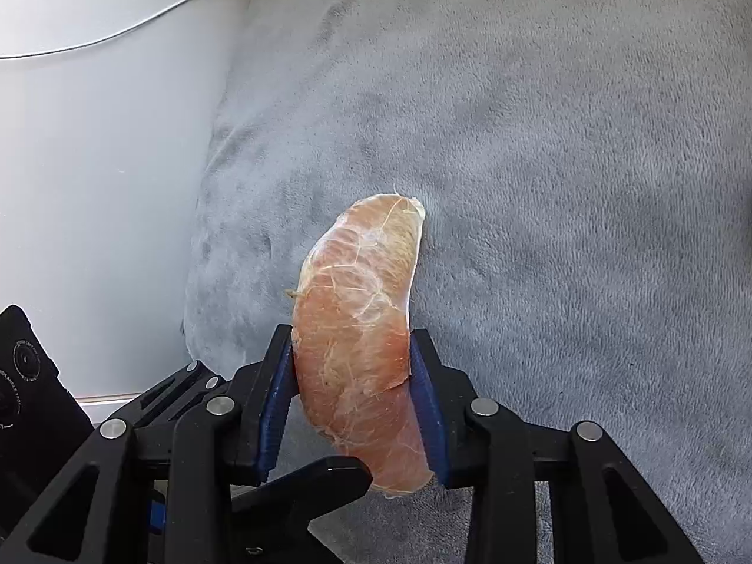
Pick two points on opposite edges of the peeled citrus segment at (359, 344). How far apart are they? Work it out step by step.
True size ≈ 3.6 cm
Endpoints: (293, 347), (409, 343)
Size in the image = sqrt((409 - 293)^2 + (347 - 343)^2) = 116 px
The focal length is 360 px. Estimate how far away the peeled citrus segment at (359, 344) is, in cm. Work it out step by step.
Distance = focal length * true size / size in the image = 360 * 3.6 / 116 = 11.2 cm
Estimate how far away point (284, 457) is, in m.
0.210
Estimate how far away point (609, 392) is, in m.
0.087
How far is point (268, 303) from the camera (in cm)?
22.6
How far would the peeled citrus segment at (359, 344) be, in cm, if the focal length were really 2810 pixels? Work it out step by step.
Distance = focal length * true size / size in the image = 2810 * 3.6 / 116 = 87.2 cm
